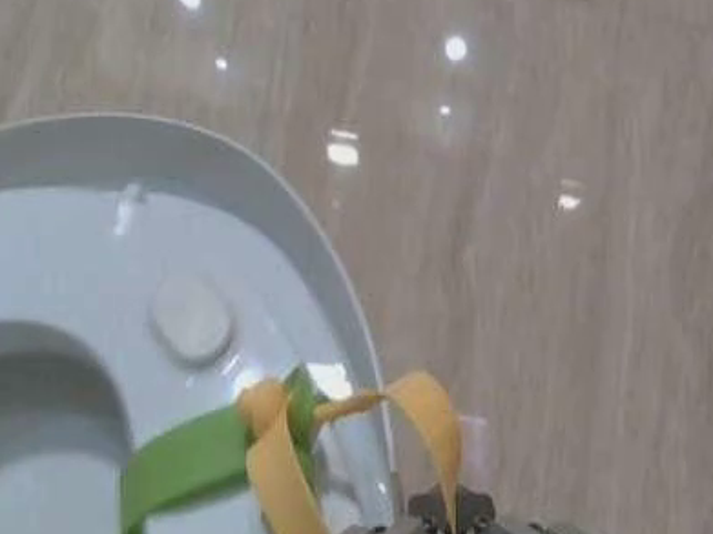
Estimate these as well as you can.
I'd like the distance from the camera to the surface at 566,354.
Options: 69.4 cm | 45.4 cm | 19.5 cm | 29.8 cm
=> 45.4 cm
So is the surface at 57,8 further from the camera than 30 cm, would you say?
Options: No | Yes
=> Yes
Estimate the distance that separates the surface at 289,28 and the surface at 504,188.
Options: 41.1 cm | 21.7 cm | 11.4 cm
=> 21.7 cm
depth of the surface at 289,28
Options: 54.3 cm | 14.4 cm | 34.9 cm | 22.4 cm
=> 54.3 cm
